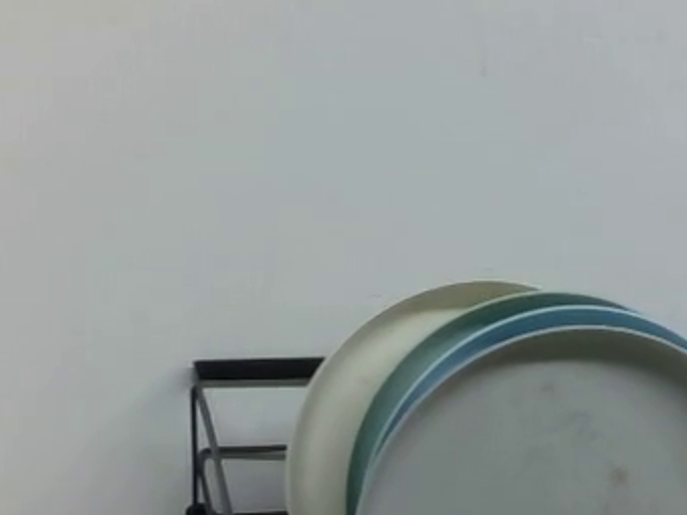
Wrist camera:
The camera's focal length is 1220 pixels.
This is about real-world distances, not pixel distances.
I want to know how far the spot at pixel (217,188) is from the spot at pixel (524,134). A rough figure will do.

roughly 18 cm

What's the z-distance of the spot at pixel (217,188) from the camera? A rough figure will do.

roughly 68 cm

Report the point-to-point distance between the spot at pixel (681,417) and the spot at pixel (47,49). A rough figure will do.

roughly 37 cm

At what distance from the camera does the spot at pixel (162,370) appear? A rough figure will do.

roughly 70 cm

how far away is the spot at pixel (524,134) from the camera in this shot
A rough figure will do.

roughly 72 cm

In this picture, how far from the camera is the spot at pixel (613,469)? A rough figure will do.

roughly 57 cm

